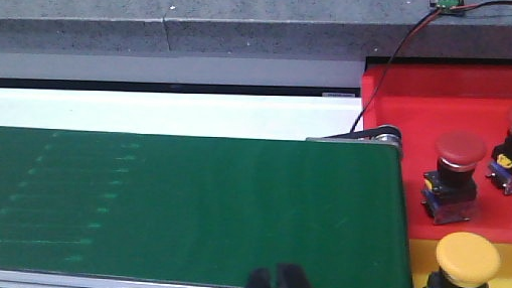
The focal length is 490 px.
the red button at (462, 147) - width = 36 millimeters
further back: the red button at (462, 147) or the red tray = The red tray
estimated depth of the yellow cap at (469, 258) = 310 millimeters
